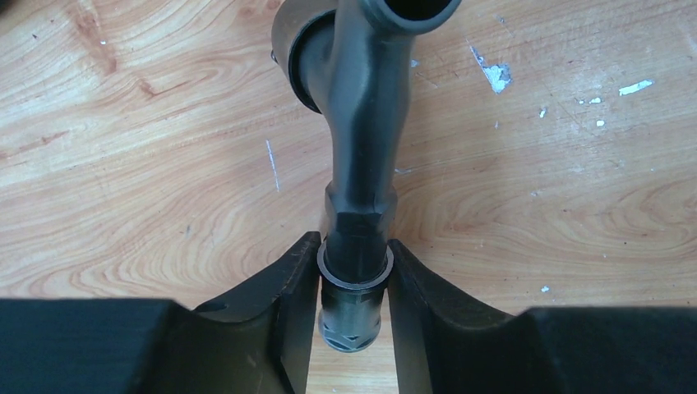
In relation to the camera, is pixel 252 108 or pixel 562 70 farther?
pixel 252 108

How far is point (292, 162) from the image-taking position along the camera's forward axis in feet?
0.49

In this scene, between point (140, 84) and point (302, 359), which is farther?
point (140, 84)

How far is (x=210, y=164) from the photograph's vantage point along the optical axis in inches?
6.34

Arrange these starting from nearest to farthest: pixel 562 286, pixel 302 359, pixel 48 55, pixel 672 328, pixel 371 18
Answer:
pixel 672 328 → pixel 371 18 → pixel 302 359 → pixel 562 286 → pixel 48 55

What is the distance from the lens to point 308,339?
0.390ft

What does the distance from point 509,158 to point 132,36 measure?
0.526 feet

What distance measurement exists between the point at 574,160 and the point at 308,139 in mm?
98

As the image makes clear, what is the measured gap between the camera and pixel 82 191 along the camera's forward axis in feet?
0.62

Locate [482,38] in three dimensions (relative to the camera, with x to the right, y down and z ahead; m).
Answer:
(0.042, -0.053, 0.116)

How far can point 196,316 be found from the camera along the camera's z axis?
41 mm

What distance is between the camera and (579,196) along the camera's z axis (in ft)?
0.41

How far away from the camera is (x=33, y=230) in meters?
0.21

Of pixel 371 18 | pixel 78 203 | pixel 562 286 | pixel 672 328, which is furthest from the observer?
pixel 78 203

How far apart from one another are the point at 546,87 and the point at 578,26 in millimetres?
19

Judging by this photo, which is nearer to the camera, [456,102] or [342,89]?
[342,89]

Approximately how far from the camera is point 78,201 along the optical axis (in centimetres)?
19.2

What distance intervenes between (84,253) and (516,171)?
9.28 inches

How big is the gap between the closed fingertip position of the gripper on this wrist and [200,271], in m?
0.09

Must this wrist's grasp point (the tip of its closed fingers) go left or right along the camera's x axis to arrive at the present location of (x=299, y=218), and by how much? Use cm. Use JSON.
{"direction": "left", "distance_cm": 2.4}

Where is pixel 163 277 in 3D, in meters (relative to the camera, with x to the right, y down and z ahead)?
(-0.107, 0.043, 0.196)

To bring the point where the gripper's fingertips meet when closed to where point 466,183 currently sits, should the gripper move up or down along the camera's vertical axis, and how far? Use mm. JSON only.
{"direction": "up", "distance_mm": 25}

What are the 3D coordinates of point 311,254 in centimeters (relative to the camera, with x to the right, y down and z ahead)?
(-1.5, 1.8, 12.1)

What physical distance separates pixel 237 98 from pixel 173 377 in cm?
12.8

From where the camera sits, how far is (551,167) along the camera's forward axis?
0.408 feet

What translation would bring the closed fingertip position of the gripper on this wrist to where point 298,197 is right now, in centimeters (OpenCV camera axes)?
(-2.4, -2.0, 0.6)

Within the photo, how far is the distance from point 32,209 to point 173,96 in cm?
13.2
